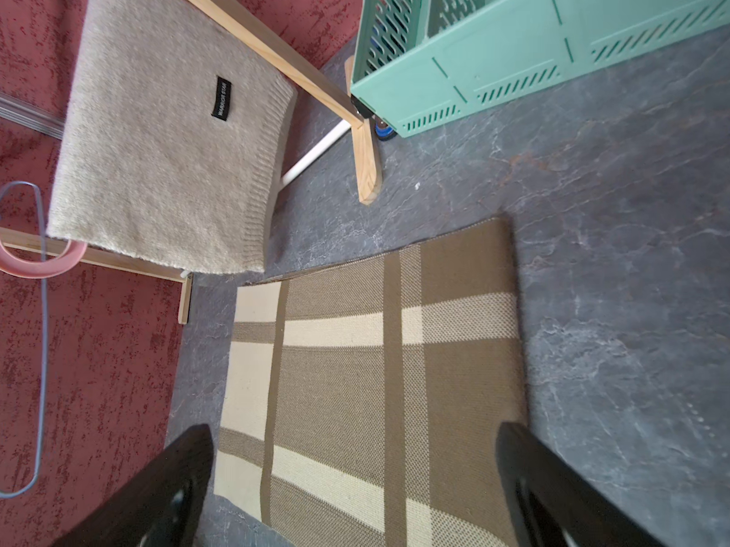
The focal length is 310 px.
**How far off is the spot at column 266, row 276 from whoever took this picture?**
around 50.1 cm

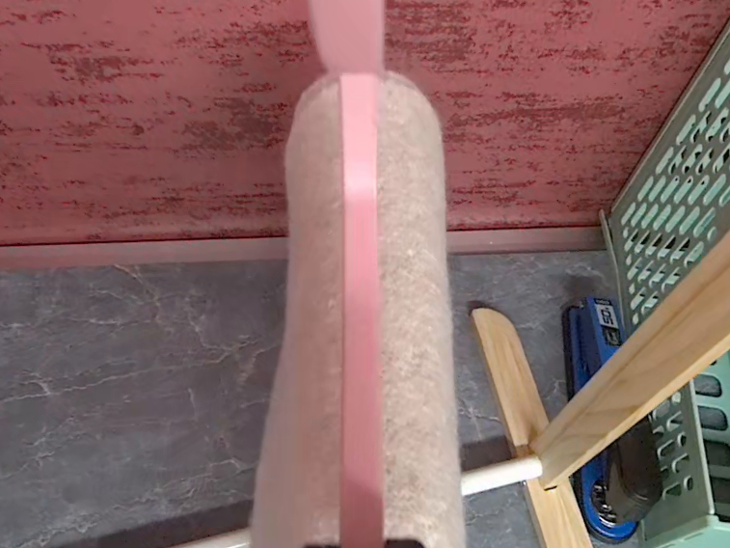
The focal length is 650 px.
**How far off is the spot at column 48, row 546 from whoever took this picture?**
around 41.9 cm

